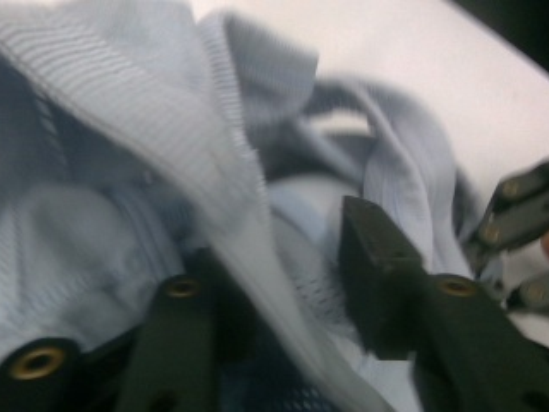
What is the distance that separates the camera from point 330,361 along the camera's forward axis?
75 mm

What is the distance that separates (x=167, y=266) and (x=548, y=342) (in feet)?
0.743

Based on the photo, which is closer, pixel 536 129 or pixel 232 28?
pixel 232 28

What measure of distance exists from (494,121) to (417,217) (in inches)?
9.59

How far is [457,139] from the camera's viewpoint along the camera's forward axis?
0.274 m

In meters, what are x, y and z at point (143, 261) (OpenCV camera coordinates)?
(-0.031, 0.013, 0.086)

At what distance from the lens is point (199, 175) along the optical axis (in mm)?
70

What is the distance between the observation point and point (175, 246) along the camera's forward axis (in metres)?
0.089

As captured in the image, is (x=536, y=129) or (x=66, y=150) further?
(x=536, y=129)

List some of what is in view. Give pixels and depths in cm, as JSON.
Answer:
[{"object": "garment", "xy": [71, 172], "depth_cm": 8.9}]

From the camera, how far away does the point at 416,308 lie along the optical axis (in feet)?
0.233

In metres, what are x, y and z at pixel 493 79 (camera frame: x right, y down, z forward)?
(0.198, -0.115, 0.342)

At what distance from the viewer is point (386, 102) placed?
0.146m

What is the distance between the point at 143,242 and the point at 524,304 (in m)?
0.138

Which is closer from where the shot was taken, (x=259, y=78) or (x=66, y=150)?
(x=66, y=150)

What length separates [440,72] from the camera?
31.0 centimetres

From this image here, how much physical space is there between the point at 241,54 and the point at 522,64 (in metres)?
0.391

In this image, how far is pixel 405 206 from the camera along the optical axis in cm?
12.1
